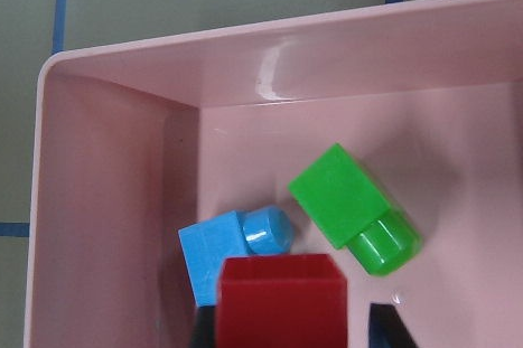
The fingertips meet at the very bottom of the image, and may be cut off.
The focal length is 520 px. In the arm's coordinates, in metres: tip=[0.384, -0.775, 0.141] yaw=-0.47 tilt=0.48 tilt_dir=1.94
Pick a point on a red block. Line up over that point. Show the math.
Red block: pixel (280, 336)
Spot straight below the gripper: (294, 333)
Offset right in the image ≈ 0.008 m (measured parallel to the ground, though from here the point appears left of the landing spot)
Offset up in the image ≈ 0.005 m
Image right, in the arm's axes = (cos(yaw), sin(yaw)) = (cos(-0.47), sin(-0.47)) = (0.892, -0.453)
Image up, in the arm's axes = (-sin(yaw), cos(yaw)) = (0.453, 0.892)
Move = offset right × image right + offset up × image up = 0.008 × (0.892, -0.453) + 0.005 × (0.453, 0.892) = (0.009, 0.001) m
Goal = tip + move = (0.384, -0.775) + (0.009, 0.001) = (0.393, -0.774) m
Distance to move = √(0.009² + 0.001²) = 0.009 m
Lined up already (within 0.02 m)? 0.009 < 0.02, so yes
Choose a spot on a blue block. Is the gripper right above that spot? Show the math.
Blue block: pixel (235, 233)
Spot straight below the gripper: (294, 333)
Offset right in the image ≈ -0.064 m
Offset up in the image ≈ 0.036 m
Image right, in the arm's axes = (cos(yaw), sin(yaw)) = (cos(-0.47), sin(-0.47)) = (0.892, -0.453)
Image up, in the arm's axes = (-sin(yaw), cos(yaw)) = (0.453, 0.892)
Move = offset right × image right + offset up × image up = -0.064 × (0.892, -0.453) + 0.036 × (0.453, 0.892) = (-0.041, 0.061) m
Goal = tip + move = (0.384, -0.775) + (-0.041, 0.061) = (0.343, -0.714) m
Distance to move = √((-0.041)² + 0.061²) = 0.073 m
Lined up (within 0.02 m)? 0.073 ≥ 0.02, so no
